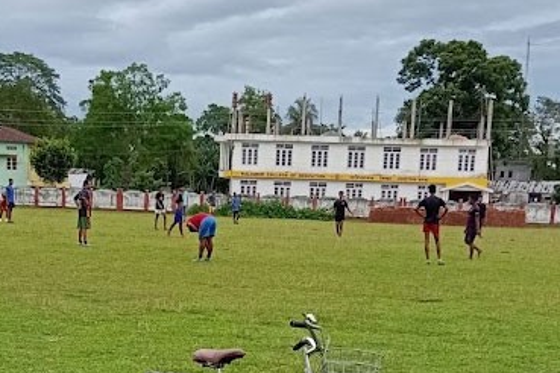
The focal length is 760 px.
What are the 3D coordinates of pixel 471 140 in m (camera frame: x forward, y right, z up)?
(63.73, 15.63, 3.81)

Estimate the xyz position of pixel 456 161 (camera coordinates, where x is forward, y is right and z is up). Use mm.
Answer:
(63235, 14292, 2049)

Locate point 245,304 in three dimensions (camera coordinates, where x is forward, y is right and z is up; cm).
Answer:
(1159, -54, -180)

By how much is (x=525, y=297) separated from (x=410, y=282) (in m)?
2.30

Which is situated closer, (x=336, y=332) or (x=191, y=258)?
(x=336, y=332)

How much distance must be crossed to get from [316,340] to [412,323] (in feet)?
21.2

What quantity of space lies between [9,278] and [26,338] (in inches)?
205

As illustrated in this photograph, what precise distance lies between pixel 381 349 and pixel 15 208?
127ft

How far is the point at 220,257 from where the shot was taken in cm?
1908

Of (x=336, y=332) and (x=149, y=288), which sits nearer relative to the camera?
(x=336, y=332)

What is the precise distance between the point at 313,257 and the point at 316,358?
1552cm

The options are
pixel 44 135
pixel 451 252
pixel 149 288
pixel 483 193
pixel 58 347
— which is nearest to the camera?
pixel 58 347

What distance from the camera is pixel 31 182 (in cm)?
6155

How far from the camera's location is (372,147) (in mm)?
64187

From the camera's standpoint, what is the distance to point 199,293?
12.4 m

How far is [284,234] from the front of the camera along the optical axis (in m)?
30.1

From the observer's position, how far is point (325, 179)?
6383cm

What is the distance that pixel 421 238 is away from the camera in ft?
97.2

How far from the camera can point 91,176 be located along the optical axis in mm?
64136

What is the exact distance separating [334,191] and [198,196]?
17.0m

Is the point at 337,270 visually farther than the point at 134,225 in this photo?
No

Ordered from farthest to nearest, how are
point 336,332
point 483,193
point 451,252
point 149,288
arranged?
point 483,193 > point 451,252 > point 149,288 > point 336,332

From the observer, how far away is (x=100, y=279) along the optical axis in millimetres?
13547
